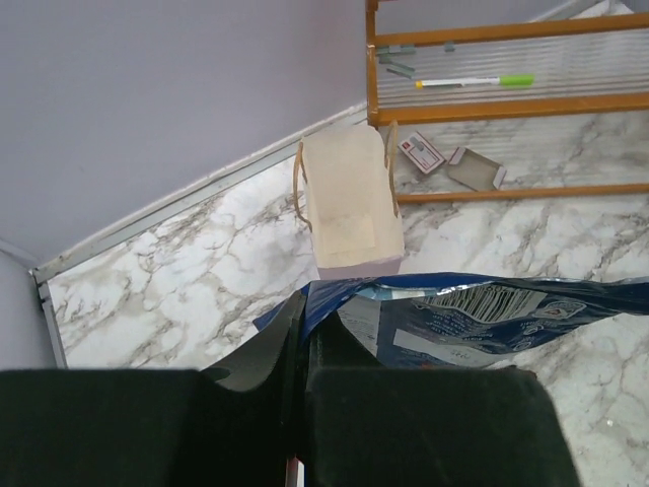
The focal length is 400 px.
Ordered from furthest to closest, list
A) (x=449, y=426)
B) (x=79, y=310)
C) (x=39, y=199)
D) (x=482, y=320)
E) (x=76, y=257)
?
(x=76, y=257), (x=79, y=310), (x=39, y=199), (x=482, y=320), (x=449, y=426)

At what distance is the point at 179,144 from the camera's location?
59.1cm

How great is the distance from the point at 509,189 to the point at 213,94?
455 millimetres

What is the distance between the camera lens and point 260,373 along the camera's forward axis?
2.86 inches

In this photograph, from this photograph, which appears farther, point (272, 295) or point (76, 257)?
point (76, 257)

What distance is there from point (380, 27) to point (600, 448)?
2.013 ft

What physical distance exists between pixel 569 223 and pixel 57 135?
70.0 centimetres

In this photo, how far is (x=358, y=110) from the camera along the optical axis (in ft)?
2.286

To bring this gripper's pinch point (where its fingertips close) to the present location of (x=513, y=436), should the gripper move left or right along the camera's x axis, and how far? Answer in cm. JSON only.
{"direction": "right", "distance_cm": 2.1}

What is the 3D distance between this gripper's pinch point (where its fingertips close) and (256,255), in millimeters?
471

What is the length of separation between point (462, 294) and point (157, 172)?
596 millimetres

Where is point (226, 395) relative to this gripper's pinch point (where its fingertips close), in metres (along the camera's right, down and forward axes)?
(-0.003, -0.003, -0.108)

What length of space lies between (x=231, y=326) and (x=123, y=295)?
18.4 cm

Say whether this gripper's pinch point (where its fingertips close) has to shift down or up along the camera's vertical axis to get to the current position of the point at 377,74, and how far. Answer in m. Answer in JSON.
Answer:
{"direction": "up", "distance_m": 0.242}

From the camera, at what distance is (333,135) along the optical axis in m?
0.424

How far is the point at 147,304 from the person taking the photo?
0.598 metres

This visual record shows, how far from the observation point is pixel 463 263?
1.869 feet

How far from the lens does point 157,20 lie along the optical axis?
43.0 cm

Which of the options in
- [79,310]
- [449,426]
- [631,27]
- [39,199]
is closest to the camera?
[449,426]

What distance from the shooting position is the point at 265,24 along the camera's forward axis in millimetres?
493

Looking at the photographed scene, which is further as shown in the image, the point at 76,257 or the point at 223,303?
the point at 76,257

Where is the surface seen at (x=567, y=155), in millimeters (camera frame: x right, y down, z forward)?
(372, -145, 613)

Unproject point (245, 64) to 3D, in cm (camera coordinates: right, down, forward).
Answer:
(-11.0, -24.6, 52.9)

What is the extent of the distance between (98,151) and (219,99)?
17.8 cm

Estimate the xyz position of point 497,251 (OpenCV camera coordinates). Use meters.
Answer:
(0.244, 0.003, 0.571)

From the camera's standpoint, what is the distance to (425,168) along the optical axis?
1.981 feet

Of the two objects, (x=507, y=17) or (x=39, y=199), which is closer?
(x=39, y=199)
